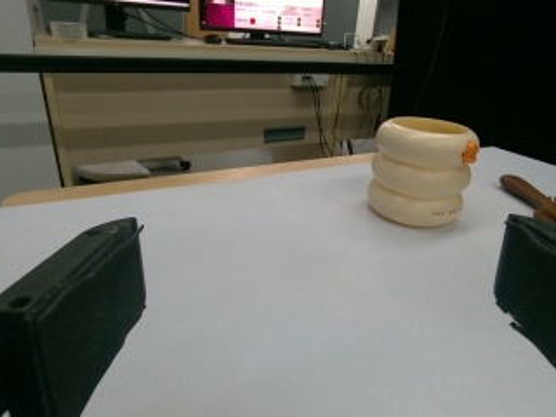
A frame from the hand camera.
Give me the range from the camera to the spot at (153,270). Use cm. Roughly is fine. Number only.
30
Which is the more faraway one, the spot at (358,99) or the spot at (77,315)?
spot at (358,99)
Depth reading at the spot at (172,165)? Use cm. Roughly is fine. Number only.
223
how much deeper in the frame is the spot at (174,200) than the spot at (197,254)
Use cm. Roughly is fine. Number only.
10
How far is the spot at (228,374) from me, looking through this camera? Use cm. Roughly is fine. Number only.
21
